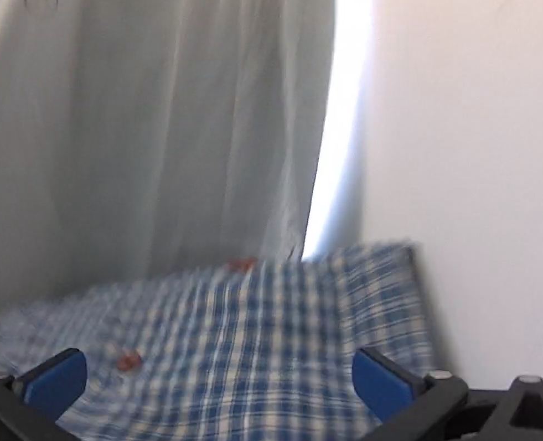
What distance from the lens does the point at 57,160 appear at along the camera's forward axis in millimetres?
270

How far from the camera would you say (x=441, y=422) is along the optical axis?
70 millimetres

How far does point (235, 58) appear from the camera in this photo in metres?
0.273

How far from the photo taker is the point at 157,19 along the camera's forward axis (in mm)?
264

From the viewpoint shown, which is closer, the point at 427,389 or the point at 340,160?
the point at 427,389

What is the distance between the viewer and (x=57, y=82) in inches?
10.16

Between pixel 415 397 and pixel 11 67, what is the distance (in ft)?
1.012

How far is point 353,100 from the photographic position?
11.32 inches

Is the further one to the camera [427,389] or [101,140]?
[101,140]

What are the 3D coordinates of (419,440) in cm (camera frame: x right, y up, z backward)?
(2.8, -3.9, -6.4)

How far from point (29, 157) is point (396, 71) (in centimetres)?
26.0

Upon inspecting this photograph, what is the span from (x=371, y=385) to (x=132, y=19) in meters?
0.277

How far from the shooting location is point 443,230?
214mm

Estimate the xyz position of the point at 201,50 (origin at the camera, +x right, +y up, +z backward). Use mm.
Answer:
(-47, 121, -272)

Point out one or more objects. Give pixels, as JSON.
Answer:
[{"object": "white wall", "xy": [519, 143]}, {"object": "small red-brown button", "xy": [129, 359]}]

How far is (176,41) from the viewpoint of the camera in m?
0.269

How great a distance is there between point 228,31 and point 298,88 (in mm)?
64
